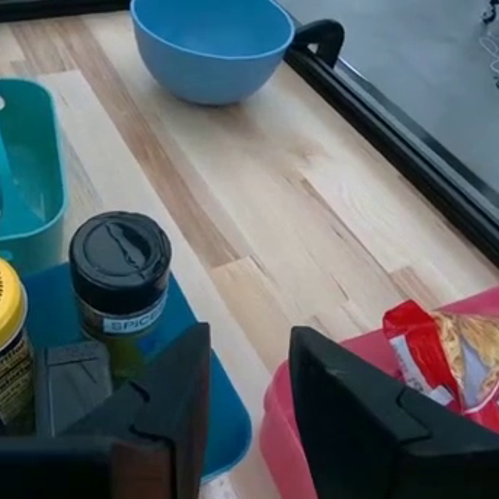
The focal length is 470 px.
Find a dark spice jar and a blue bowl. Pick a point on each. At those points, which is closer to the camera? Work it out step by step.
Dark spice jar: pixel (118, 246), depth: about 20.5 cm
Blue bowl: pixel (213, 42), depth: about 49.0 cm
Depths: 20.5 < 49.0
Closer to the camera: dark spice jar
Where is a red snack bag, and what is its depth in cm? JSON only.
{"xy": [472, 364], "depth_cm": 21.6}
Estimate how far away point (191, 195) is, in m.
0.385
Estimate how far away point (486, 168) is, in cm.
199.8
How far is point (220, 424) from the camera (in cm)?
21.9
